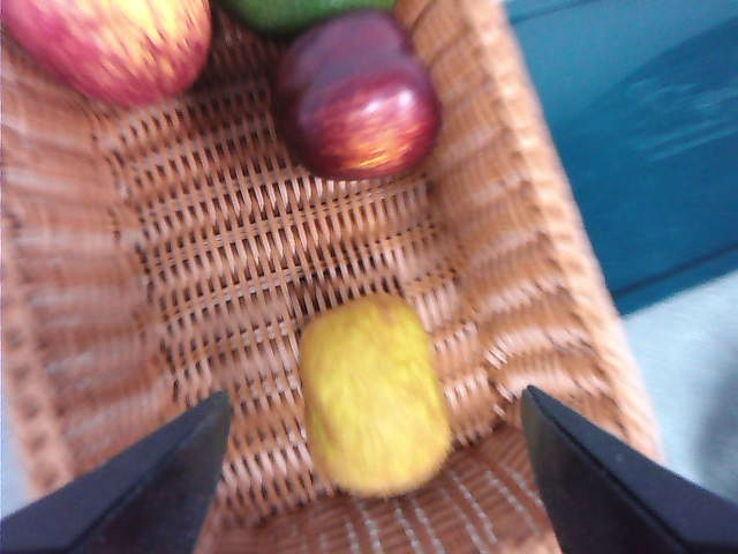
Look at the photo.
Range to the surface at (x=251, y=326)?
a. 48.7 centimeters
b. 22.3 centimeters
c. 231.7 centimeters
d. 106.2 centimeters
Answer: b.
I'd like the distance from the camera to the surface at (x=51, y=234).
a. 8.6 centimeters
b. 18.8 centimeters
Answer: b.
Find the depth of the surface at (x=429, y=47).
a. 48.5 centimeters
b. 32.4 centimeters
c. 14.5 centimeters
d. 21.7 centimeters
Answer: d.
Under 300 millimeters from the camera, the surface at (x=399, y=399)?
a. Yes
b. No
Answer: a.
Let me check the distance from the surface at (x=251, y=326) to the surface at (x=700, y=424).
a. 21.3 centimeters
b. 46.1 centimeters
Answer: a.
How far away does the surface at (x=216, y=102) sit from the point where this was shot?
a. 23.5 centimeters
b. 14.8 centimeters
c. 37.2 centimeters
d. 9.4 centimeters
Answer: a.
